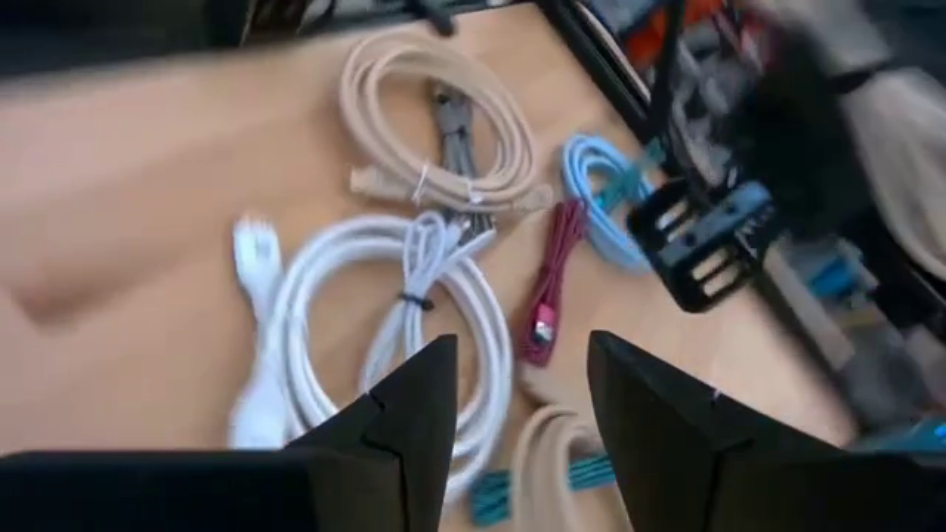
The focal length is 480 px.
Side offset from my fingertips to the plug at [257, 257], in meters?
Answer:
0.108 m left
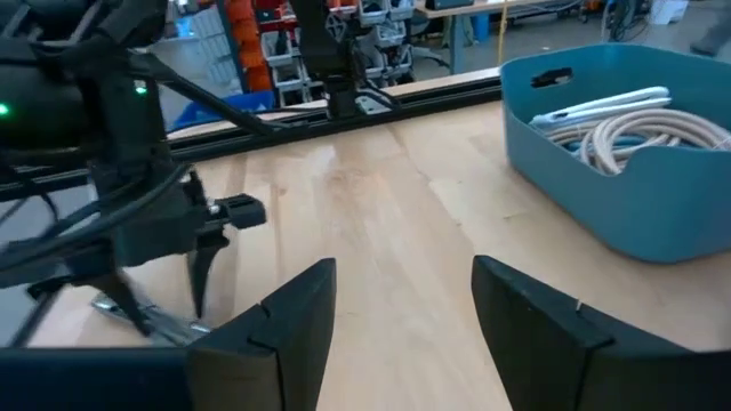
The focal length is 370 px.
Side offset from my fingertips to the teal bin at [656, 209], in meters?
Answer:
0.212 m right
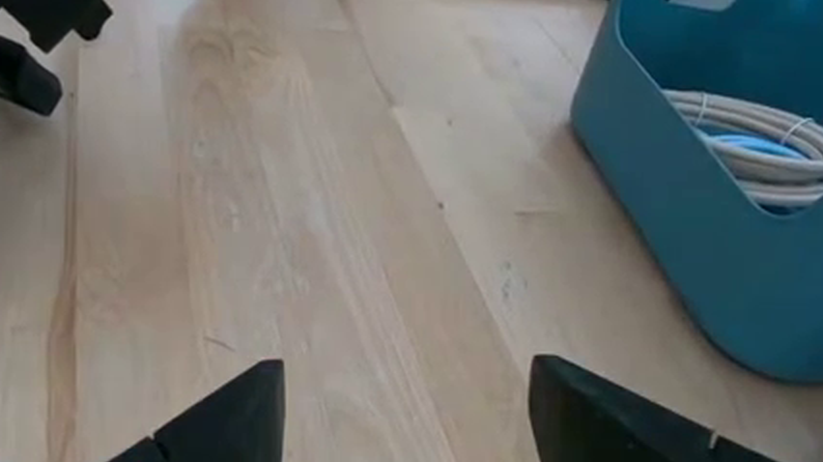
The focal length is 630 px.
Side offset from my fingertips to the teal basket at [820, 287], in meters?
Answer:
0.194 m right
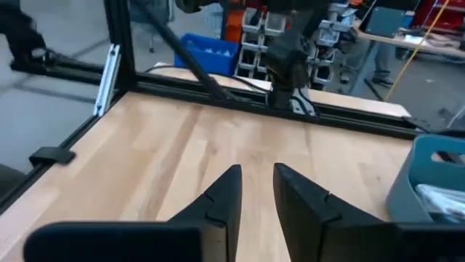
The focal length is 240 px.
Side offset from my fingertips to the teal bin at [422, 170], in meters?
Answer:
0.285 m right
